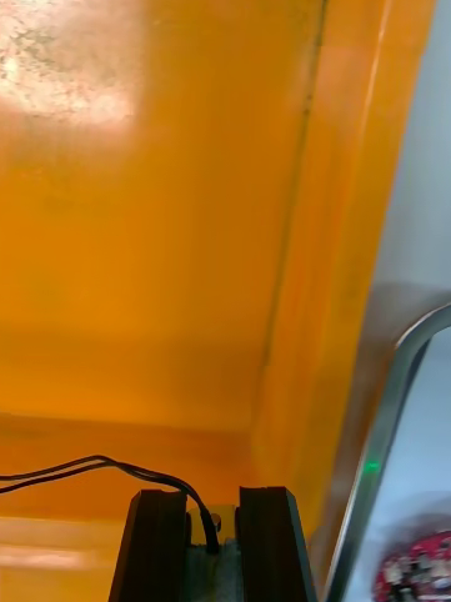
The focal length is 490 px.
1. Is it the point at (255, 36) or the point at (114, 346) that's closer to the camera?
the point at (255, 36)
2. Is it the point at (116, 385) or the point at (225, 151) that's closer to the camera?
the point at (225, 151)
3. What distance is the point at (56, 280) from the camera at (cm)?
24.3cm
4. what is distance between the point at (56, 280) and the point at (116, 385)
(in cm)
6.5cm
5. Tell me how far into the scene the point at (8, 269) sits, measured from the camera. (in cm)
23.9cm
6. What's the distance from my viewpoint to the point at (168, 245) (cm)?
23.9cm
